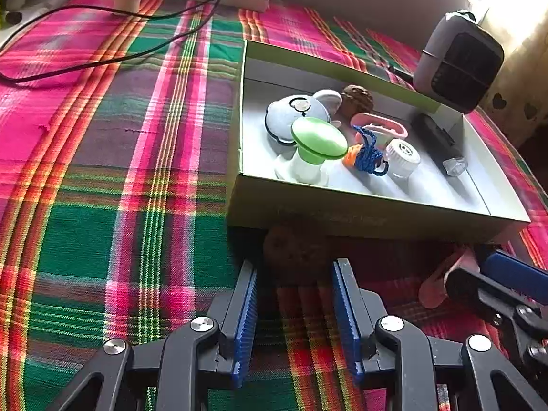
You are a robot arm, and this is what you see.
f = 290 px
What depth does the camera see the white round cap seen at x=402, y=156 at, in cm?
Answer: 19.9
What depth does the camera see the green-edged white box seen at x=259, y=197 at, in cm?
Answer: 12.2
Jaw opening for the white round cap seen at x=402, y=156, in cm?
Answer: 2.6
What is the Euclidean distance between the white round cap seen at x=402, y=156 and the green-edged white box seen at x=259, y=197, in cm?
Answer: 12.3
